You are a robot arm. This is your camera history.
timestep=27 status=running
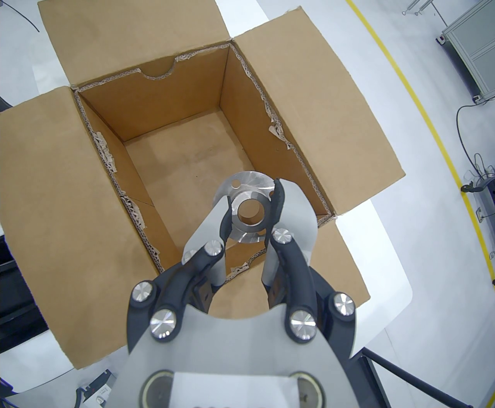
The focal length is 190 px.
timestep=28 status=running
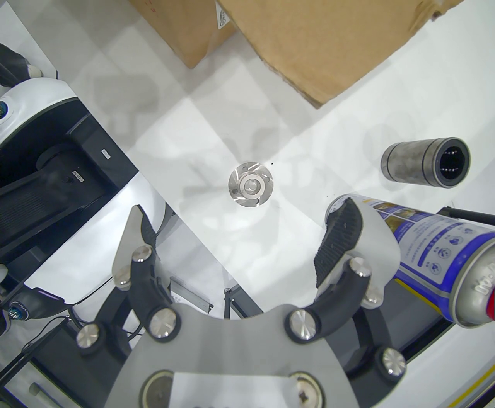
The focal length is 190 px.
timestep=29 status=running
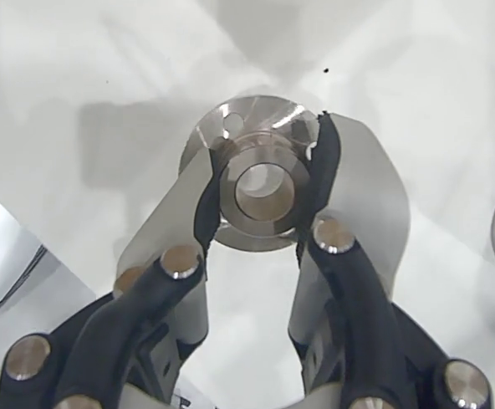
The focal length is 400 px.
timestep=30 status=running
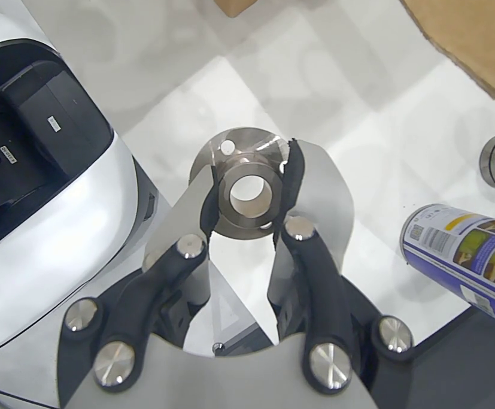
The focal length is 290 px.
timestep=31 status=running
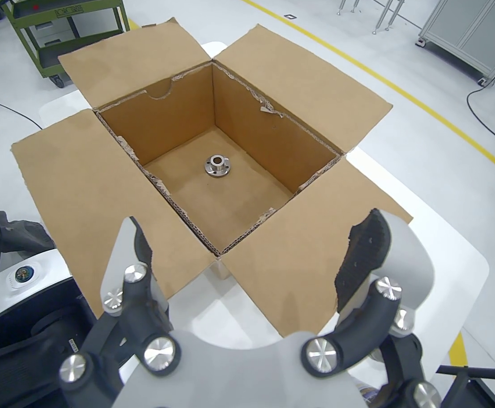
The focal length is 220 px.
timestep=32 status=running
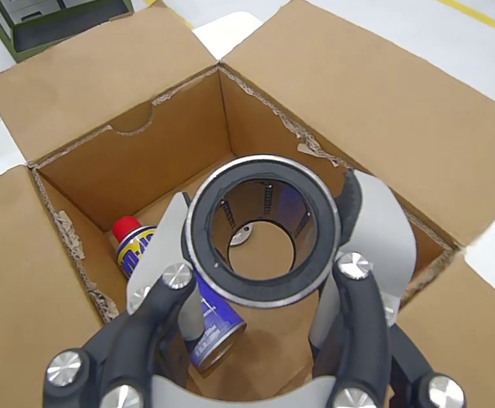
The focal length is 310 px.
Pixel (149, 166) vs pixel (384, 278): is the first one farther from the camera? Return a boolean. True
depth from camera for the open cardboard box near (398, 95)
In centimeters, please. 27.2
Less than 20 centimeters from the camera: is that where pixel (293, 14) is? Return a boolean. False
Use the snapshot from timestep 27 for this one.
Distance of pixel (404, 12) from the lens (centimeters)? 176.4
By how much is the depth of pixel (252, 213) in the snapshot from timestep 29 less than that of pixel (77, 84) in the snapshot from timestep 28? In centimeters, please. 8.6
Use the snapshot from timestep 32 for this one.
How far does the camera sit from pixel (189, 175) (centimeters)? 45.1
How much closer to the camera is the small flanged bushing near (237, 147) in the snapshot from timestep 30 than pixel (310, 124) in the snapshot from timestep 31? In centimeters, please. 20.1
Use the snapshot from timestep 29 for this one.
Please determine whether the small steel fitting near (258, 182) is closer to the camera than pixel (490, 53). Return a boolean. True
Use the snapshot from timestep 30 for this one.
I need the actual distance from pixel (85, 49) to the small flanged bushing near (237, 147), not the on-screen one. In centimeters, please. 19.3
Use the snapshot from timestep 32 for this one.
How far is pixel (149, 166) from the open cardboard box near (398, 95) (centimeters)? 29.1
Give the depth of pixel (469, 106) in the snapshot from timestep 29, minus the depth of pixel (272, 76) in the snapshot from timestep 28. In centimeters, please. -5.6
